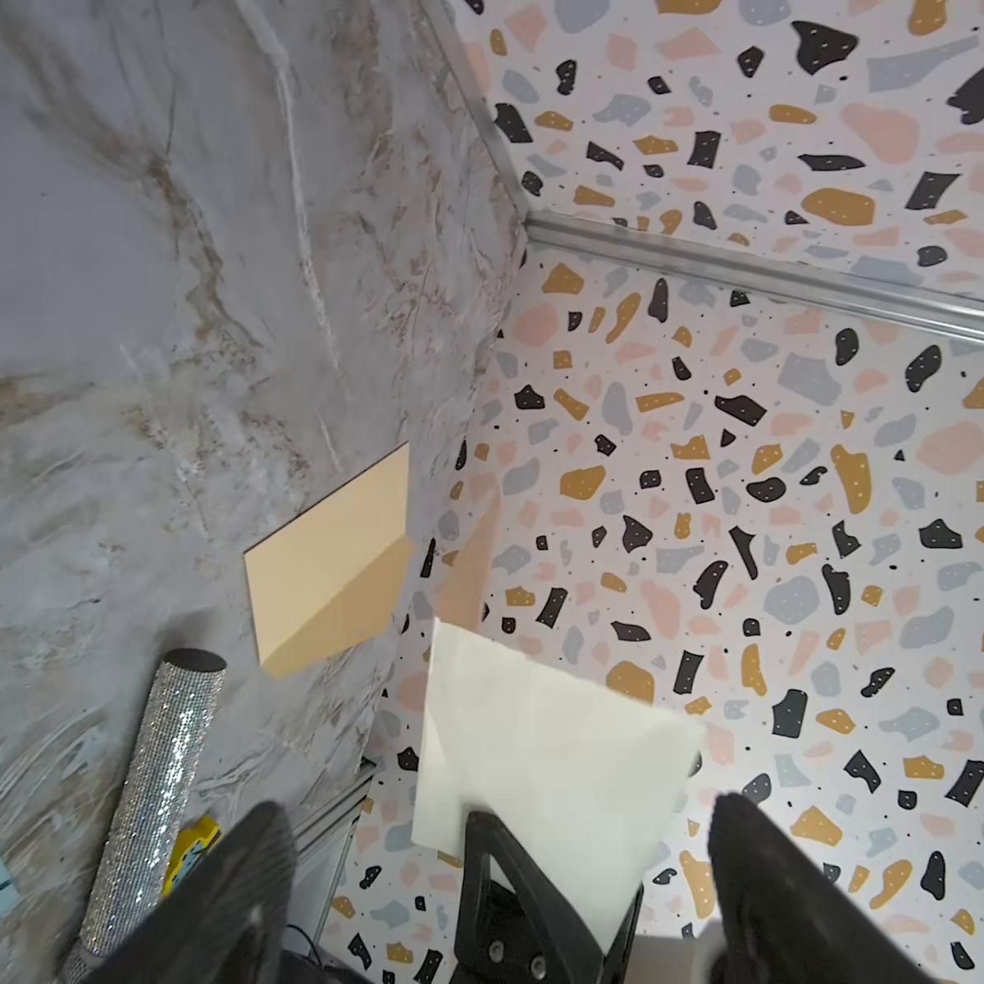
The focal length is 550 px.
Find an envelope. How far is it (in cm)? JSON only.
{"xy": [543, 749], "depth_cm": 20.1}
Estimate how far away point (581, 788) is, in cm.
20.5
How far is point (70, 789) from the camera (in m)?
0.329
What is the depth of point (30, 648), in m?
0.281
